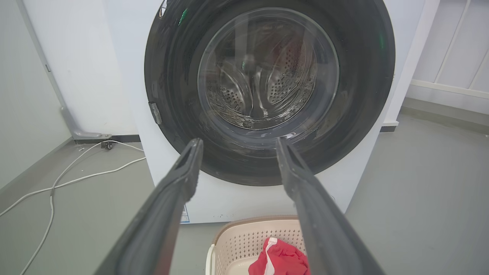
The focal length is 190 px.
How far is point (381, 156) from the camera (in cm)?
97.4
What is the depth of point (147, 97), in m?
0.378
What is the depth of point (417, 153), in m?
0.987
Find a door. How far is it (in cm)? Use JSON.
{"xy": [367, 84], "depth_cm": 37.7}
